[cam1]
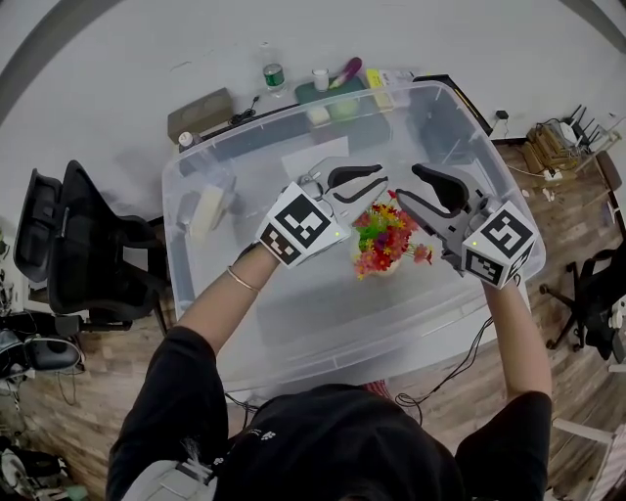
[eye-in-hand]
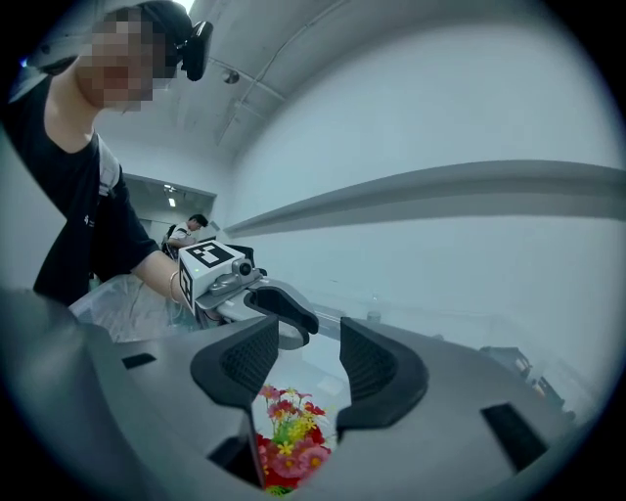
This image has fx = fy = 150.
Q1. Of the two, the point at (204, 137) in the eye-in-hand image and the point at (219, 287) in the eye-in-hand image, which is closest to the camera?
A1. The point at (219, 287) in the eye-in-hand image

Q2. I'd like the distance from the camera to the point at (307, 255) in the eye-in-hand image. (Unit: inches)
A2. Around 42.5 inches

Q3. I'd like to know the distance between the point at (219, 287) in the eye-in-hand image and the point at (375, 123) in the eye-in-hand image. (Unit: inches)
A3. Around 37.1 inches

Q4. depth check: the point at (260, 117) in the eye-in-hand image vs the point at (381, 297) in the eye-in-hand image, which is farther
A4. The point at (260, 117) in the eye-in-hand image

